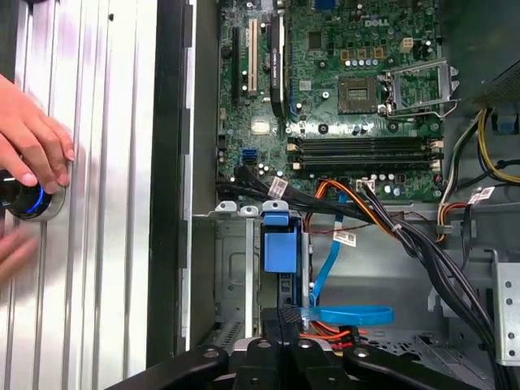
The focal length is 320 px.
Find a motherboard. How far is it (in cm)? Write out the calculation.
Position in the image: (329, 81)
Endpoints: (220, 100), (442, 100)
Size in the image = 442 - 220 = 222 px
Actual size ≈ 24.1 cm
Distance = focal length · actual size / size in the image = 320 · 24.1 / 222 = 34.7 cm
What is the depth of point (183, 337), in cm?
21.2
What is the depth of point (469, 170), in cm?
34.8
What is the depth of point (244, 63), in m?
0.377
